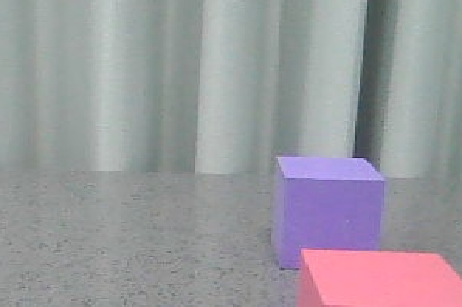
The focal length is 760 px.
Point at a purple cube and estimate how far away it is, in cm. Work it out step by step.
Pixel: (329, 197)
Edge pixels: (275, 212), (382, 212)
Size in the image = 382 - 275 = 107 px
Real size ≈ 6.5 cm
Distance = focal length · real size / size in the image = 760 · 6.5 / 107 = 46.2 cm
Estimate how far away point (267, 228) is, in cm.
56.0
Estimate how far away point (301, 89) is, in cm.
71.3
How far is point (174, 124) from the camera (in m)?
0.739
